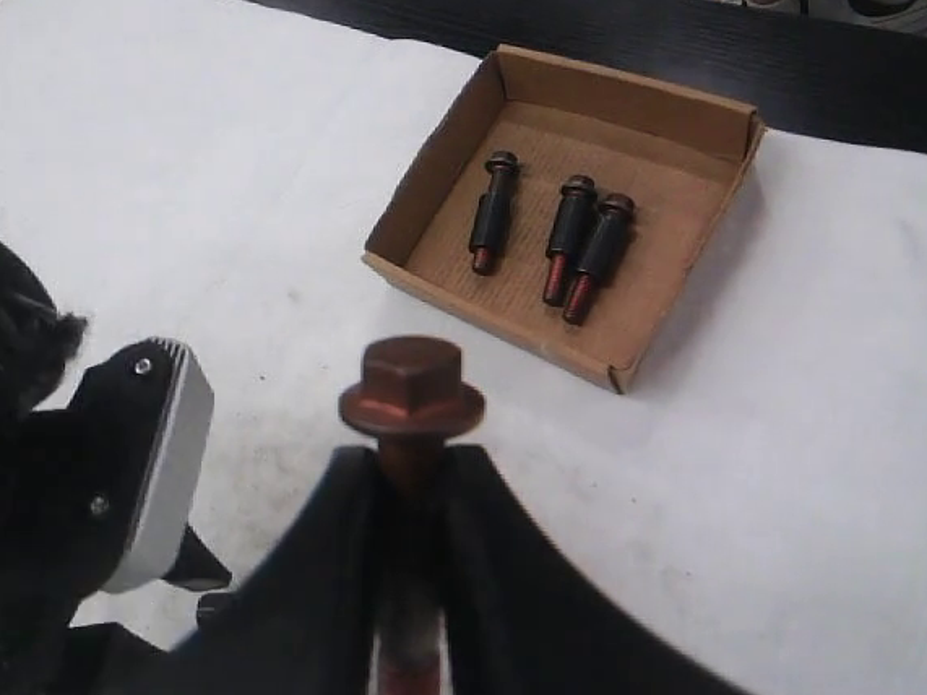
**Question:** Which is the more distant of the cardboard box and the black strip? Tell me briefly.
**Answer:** The black strip.

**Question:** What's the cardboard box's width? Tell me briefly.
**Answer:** It's about 0.160 meters across.

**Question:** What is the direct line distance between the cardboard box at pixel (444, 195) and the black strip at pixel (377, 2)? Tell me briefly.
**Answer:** Approximately 0.186 meters.

